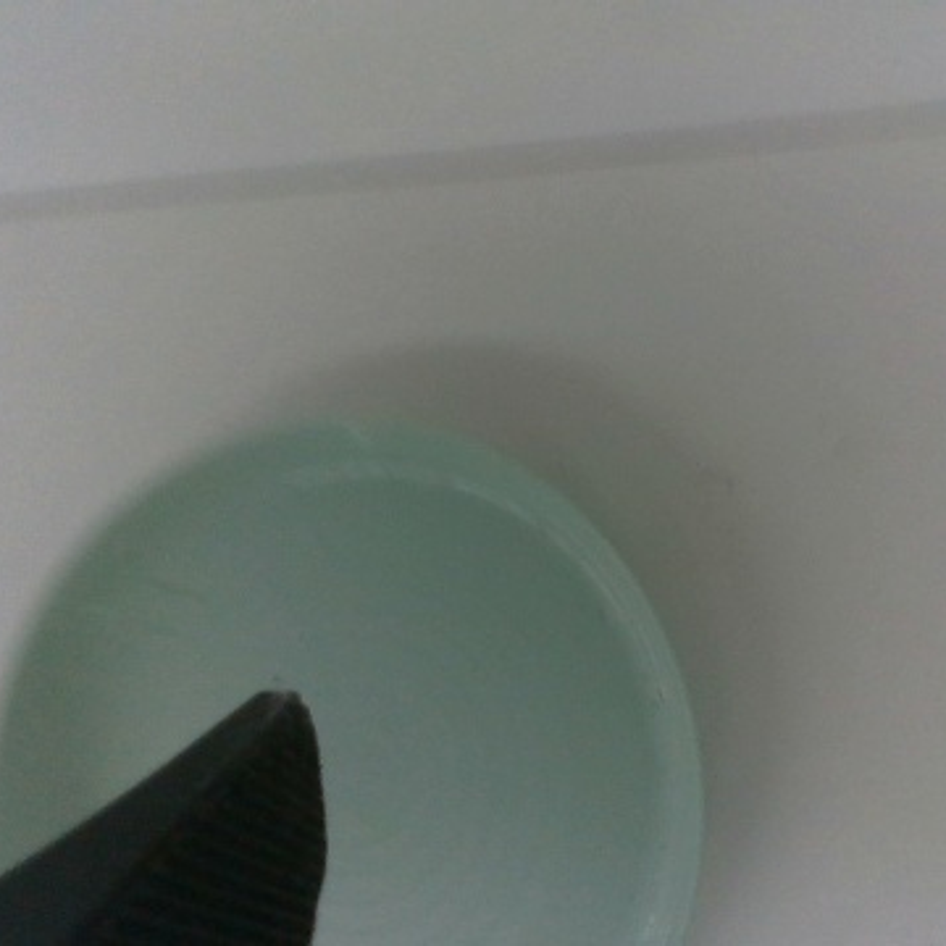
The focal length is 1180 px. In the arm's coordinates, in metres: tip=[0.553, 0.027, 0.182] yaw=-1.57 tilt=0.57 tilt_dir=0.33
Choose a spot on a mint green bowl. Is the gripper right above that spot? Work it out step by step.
Mint green bowl: pixel (353, 695)
Spot straight below the gripper: (788, 745)
Error right in the picture ≈ -0.117 m
Error up in the picture ≈ 0.011 m
Picture right, in the arm's axes = (cos(yaw), sin(yaw)) = (cos(-1.57), sin(-1.57)) = (0.001, -1.000)
Picture up, in the arm's axes = (-sin(yaw), cos(yaw)) = (1.000, 0.001)
Move = error right × picture right + error up × picture up = -0.117 × (0.001, -1.000) + 0.011 × (1.000, 0.001) = (0.011, 0.117) m
New position = tip + move = (0.553, 0.027) + (0.011, 0.117) = (0.564, 0.144) m
Distance to move = √(0.011² + 0.117²) = 0.118 m
Lined up (within 0.02 m)? 0.118 ≥ 0.02, so no
